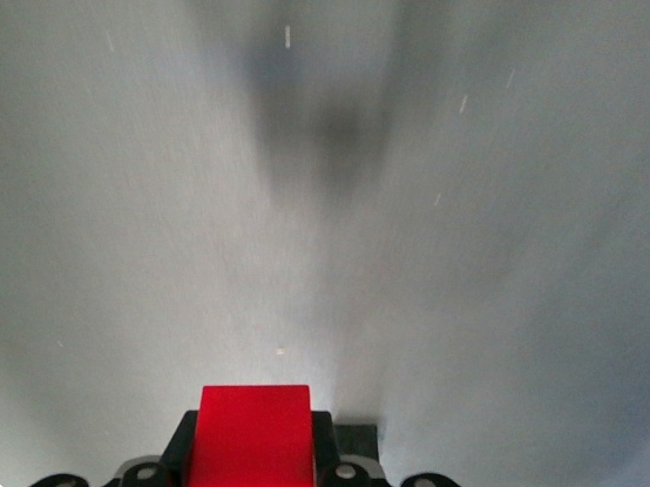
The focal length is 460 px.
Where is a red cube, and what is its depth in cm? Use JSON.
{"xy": [252, 457], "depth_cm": 12.3}
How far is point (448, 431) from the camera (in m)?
0.331
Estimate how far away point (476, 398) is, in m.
0.299
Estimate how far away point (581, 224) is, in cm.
20.2
